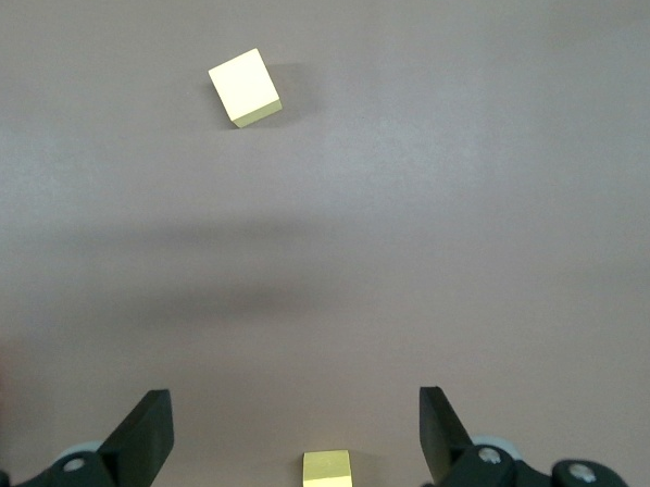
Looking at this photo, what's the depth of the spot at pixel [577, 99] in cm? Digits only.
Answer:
53.2
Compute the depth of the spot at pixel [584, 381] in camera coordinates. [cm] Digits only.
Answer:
58.2
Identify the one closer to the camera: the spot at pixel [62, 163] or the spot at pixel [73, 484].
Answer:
spot at pixel [73, 484]
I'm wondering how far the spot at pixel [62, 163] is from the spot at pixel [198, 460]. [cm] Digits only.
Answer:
44.2
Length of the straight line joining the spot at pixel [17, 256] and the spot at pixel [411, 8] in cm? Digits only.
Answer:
59.8
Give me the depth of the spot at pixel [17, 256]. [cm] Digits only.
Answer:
54.9
